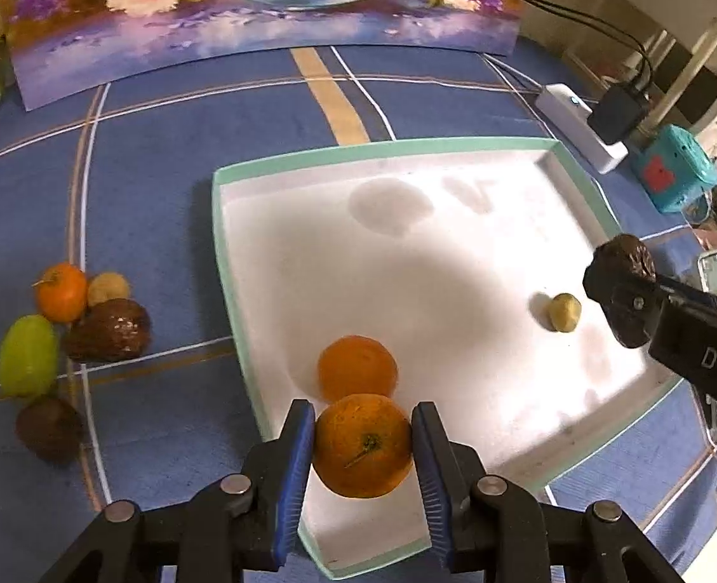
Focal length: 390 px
camera range to the spot at pixel x=622, y=302	135 millimeters
range to the spot at pixel x=618, y=449	211 millimeters
the spot at pixel x=470, y=69 vs the spot at pixel x=449, y=557 farther	the spot at pixel x=470, y=69
the spot at pixel x=655, y=386 z-depth	236 millimeters
the spot at pixel x=100, y=479 z-depth	154 millimeters
the spot at pixel x=80, y=39 range from camera	240 millimeters
line length the spot at pixel x=622, y=302 to the spot at pixel x=449, y=557	126 millimeters
real distance the spot at pixel x=618, y=449 to the spot at pixel x=655, y=386	69 millimeters
